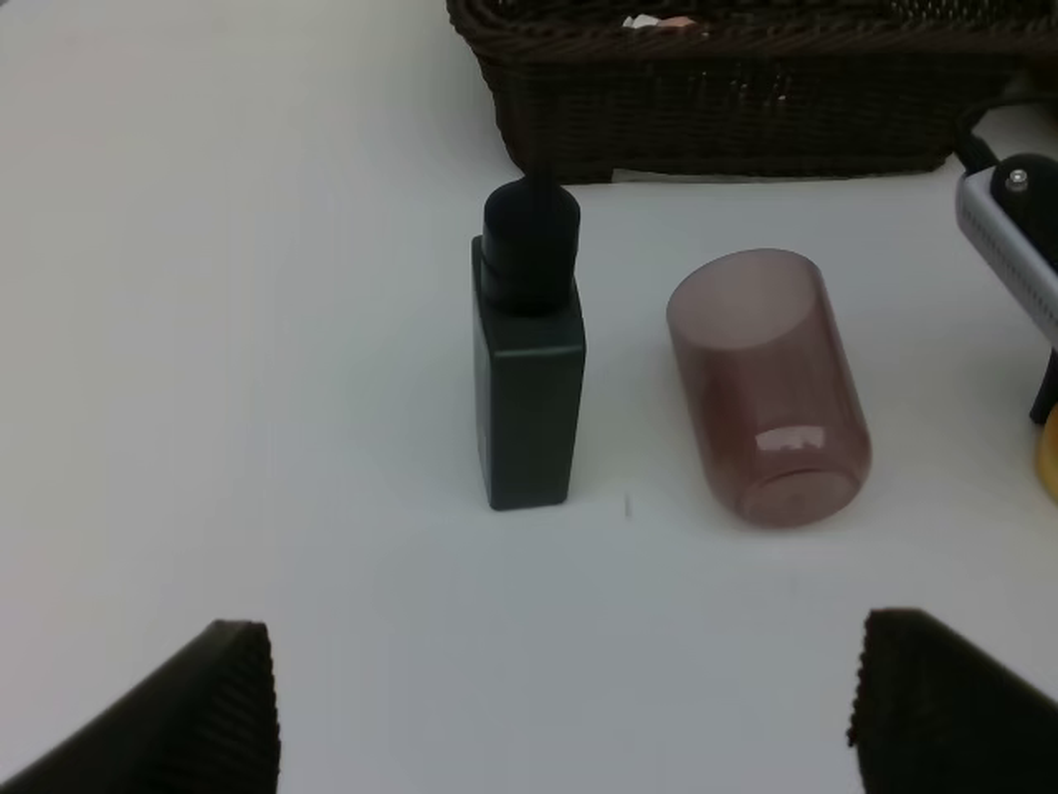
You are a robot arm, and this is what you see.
To grasp the bottle located at (531, 346), the gripper must open about 3.6 cm.
The camera is separated from the bottle located at (531, 346) by 32.3 cm.
Straight-line distance, the bottle located at (531, 346) to the dark brown basket located at (772, 86): 23.0 cm.
